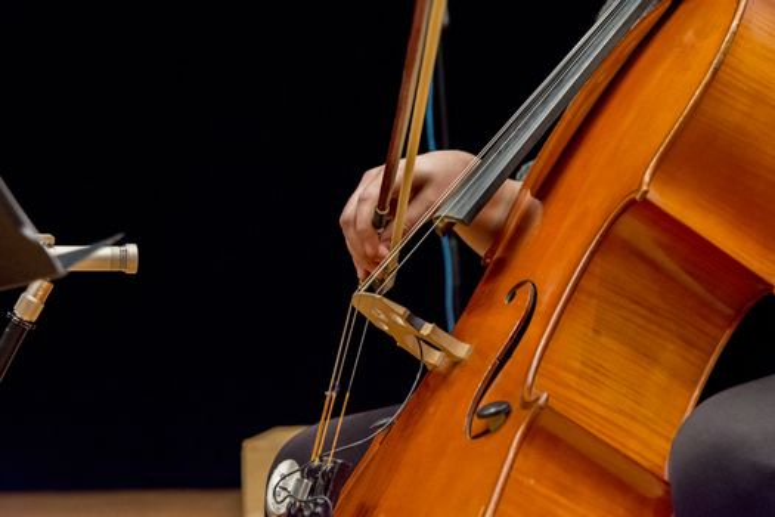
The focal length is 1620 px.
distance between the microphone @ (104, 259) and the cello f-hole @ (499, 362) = 0.34m
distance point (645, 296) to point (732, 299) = 0.07m
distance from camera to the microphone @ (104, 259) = 1.34m
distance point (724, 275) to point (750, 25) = 0.20m
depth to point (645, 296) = 1.31m
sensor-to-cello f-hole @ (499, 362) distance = 1.30m
